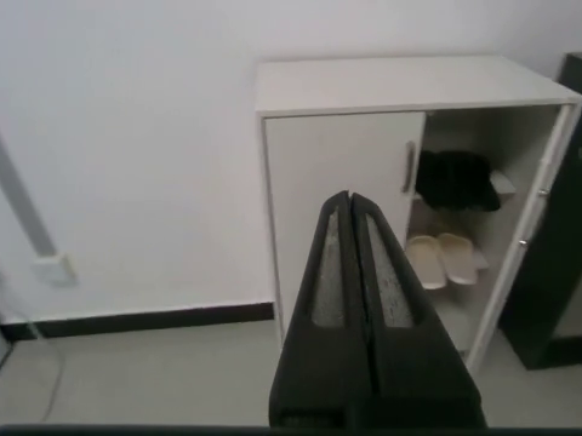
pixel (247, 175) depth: 83.4 cm
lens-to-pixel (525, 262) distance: 87.5 cm
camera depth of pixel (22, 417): 90.1 cm
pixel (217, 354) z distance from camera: 101.4 cm
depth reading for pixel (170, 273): 97.7 cm
